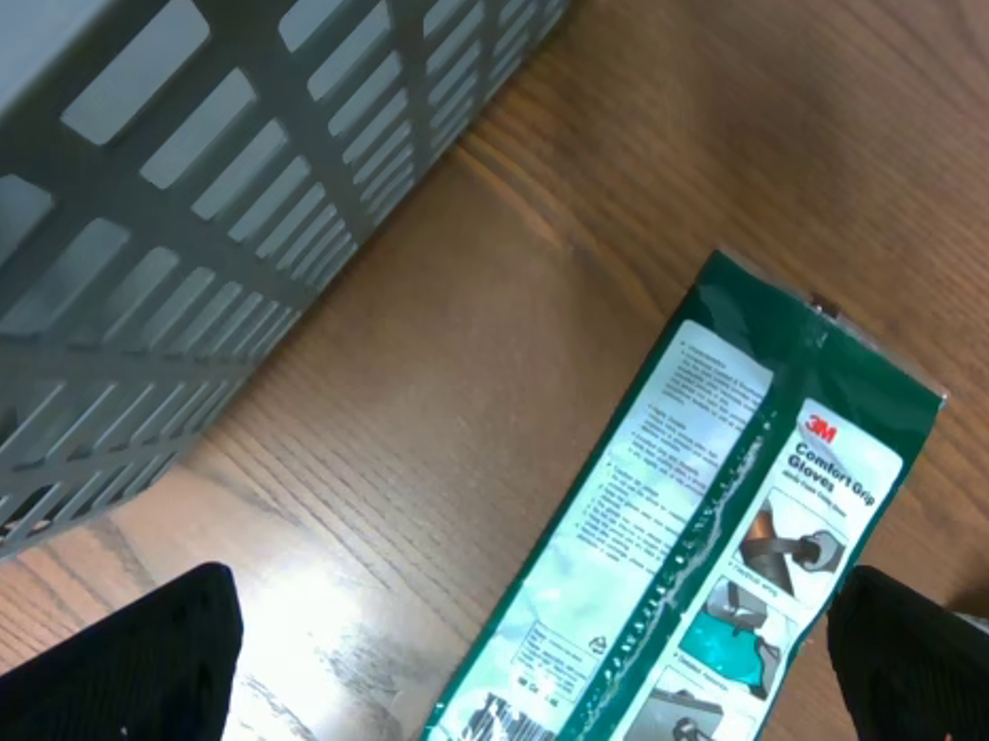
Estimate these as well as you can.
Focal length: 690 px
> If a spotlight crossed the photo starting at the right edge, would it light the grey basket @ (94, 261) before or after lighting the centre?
after
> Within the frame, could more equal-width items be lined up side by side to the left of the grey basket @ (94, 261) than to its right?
no
